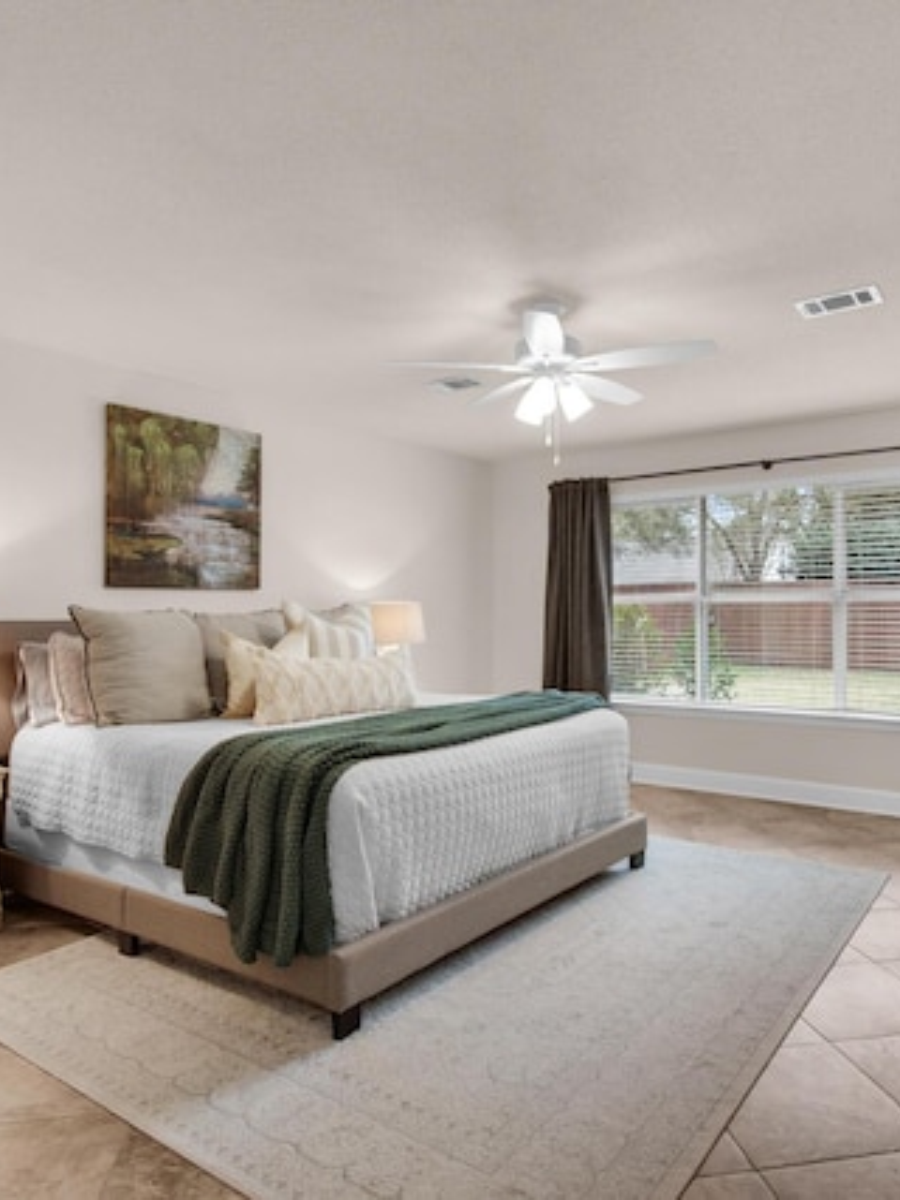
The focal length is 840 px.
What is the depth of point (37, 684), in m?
3.510
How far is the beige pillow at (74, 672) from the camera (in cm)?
336.7
